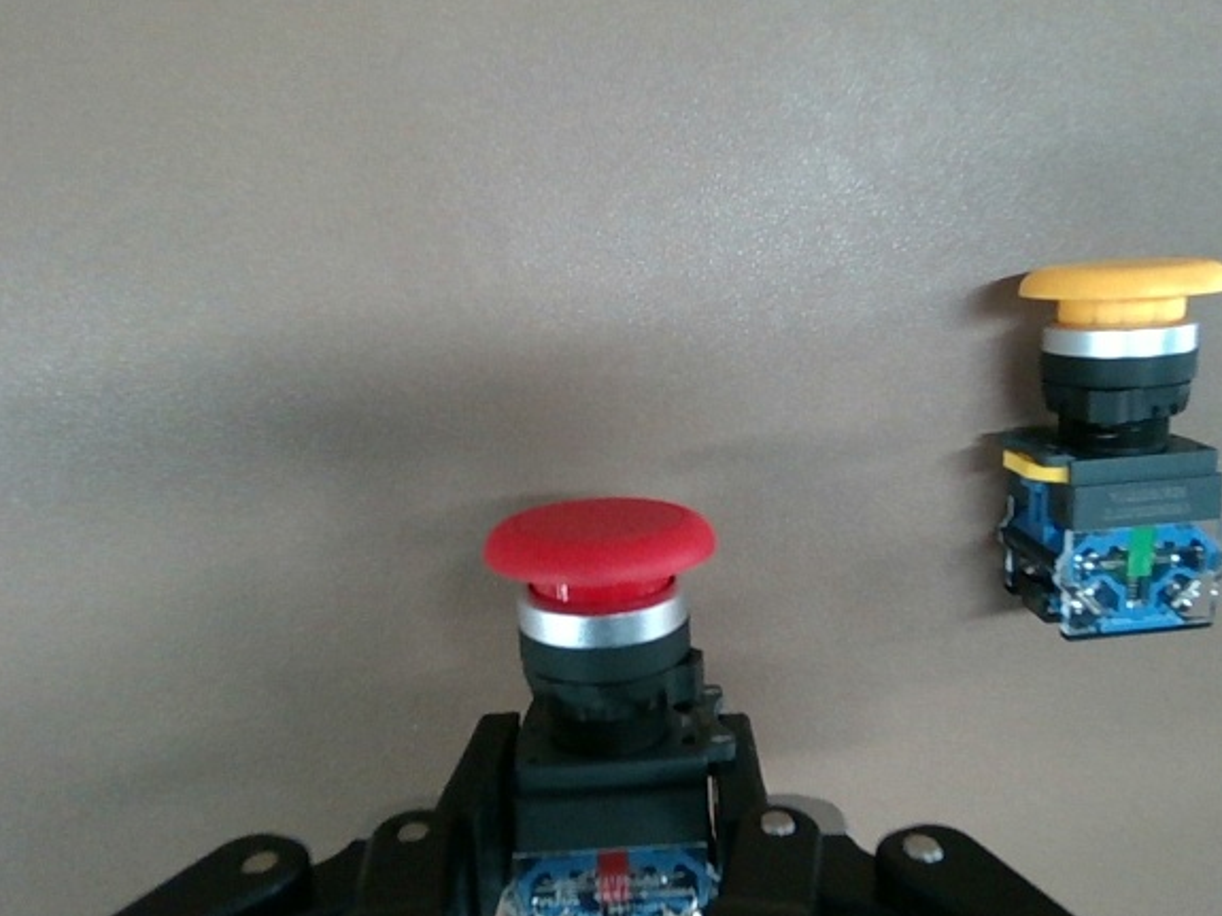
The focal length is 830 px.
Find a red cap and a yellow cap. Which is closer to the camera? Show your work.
Red cap: pixel (600, 555), depth ≈ 12.7 cm
Yellow cap: pixel (1118, 294), depth ≈ 15.8 cm
Compare the depths: 12.7 < 15.8
Answer: red cap
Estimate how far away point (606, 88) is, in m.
0.17
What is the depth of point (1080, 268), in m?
0.17
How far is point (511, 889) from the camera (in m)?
0.14
